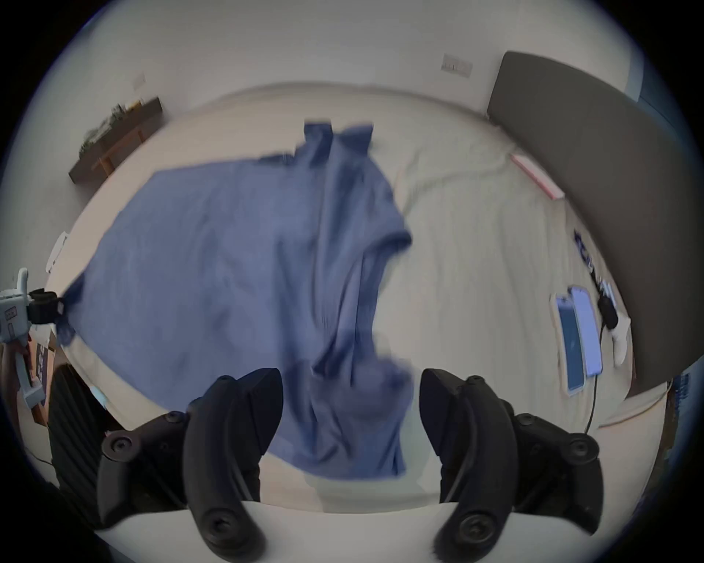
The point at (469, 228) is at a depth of 27.8 centimeters.
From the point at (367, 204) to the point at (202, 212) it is 27.0 centimeters.
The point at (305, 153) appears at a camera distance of 35.3 centimeters.
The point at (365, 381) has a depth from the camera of 17.6 centimeters.
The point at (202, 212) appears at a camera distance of 27.4 centimeters.
